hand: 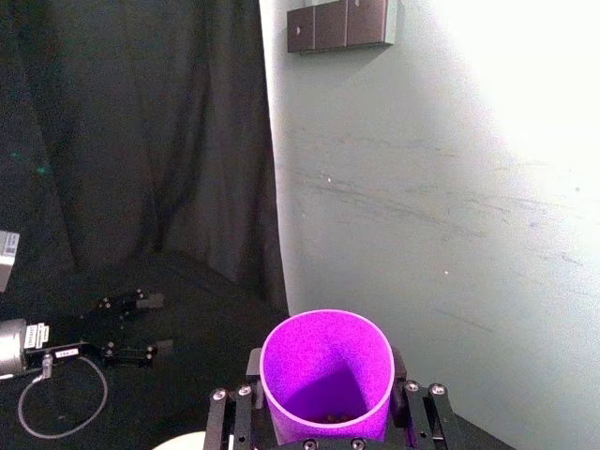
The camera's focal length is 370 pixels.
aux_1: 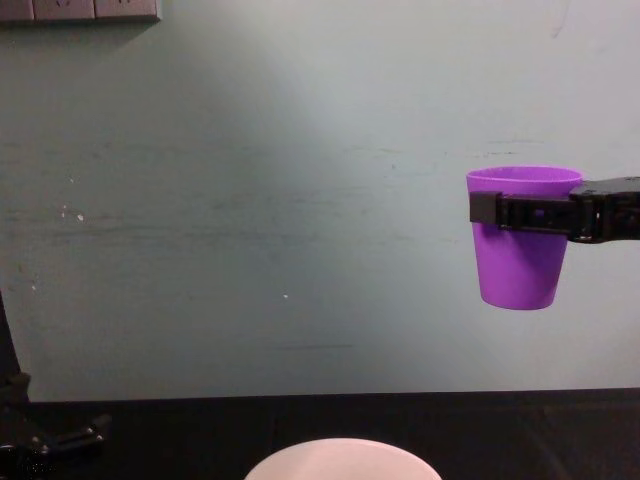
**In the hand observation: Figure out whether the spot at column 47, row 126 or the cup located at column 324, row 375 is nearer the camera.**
cup located at column 324, row 375

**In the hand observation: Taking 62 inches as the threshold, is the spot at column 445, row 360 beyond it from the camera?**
no

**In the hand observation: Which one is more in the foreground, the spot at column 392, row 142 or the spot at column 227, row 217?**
spot at column 392, row 142

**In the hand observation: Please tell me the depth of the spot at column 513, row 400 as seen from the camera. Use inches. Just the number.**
28.0

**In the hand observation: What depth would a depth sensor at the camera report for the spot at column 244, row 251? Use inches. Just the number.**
40.3

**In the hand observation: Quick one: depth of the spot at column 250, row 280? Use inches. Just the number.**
40.6

